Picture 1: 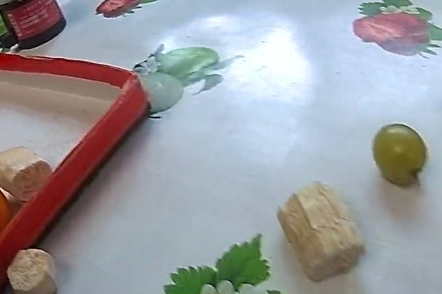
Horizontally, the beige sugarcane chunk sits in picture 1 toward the right.
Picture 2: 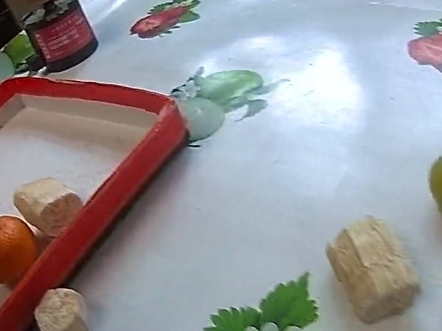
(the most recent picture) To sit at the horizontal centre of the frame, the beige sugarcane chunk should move left.
